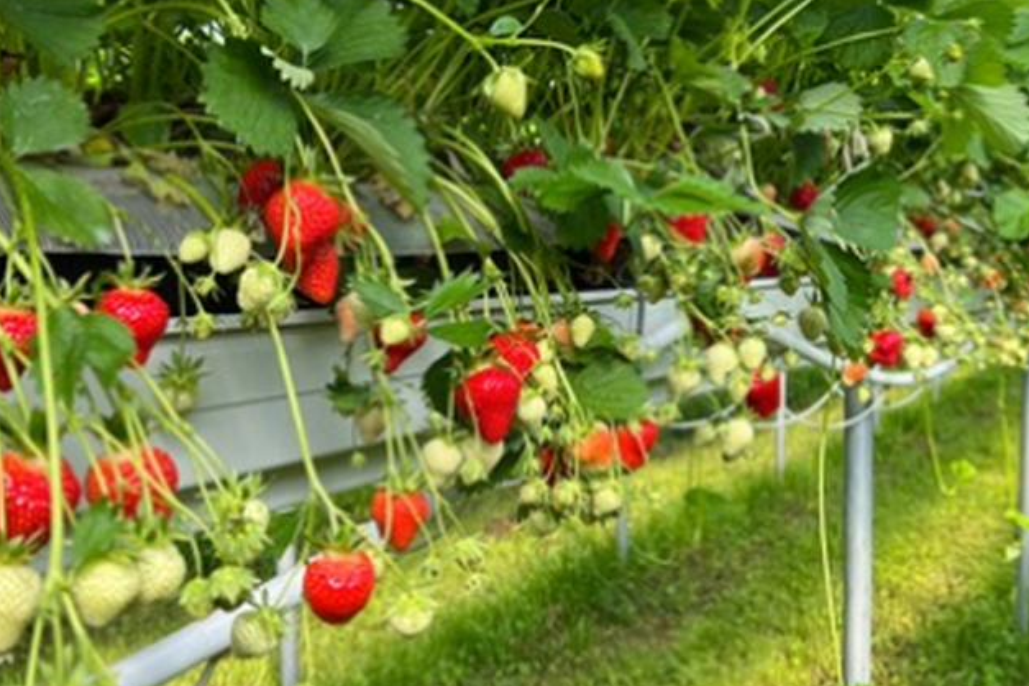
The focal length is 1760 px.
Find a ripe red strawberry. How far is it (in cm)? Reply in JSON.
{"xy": [135, 480], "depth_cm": 73.1}
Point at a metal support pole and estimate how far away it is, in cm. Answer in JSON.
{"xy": [855, 663], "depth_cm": 229.0}
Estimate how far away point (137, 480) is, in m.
0.732
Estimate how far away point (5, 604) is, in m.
0.651
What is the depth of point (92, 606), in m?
0.648
